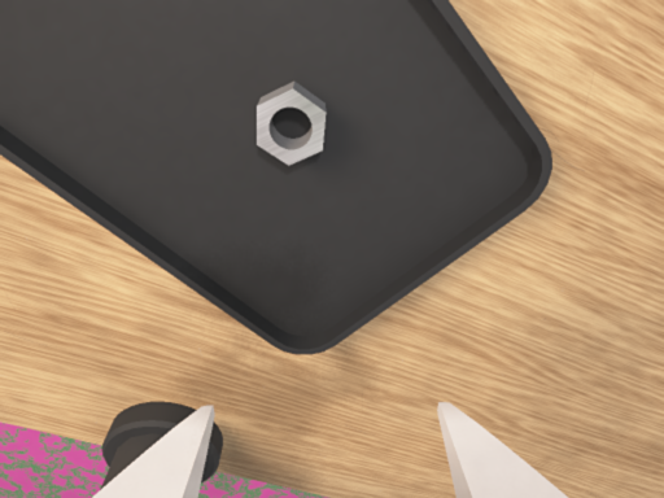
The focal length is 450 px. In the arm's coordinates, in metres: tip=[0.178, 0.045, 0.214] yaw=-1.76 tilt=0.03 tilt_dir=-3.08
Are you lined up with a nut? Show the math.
Nut: pixel (280, 142)
Where the gripper would land: (322, 186)
Offset right in the image ~ -0.021 m
Offset up in the image ~ 0.029 m
Image right, in the arm's axes = (cos(yaw), sin(yaw)) = (cos(-1.76), sin(-1.76)) = (-0.188, -0.982)
Image up, in the arm's axes = (-sin(yaw), cos(yaw)) = (0.982, -0.188)
Move = offset right * image right + offset up * image up = -0.021 * (-0.188, -0.982) + 0.029 * (0.982, -0.188) = (0.032, 0.015) m
New position = tip + move = (0.178, 0.045) + (0.032, 0.015) = (0.210, 0.060) m
Distance to move = sqrt(0.032**2 + 0.015**2) = 0.035 m
Lined up (within 0.02 m)? 0.035 >= 0.02, so no
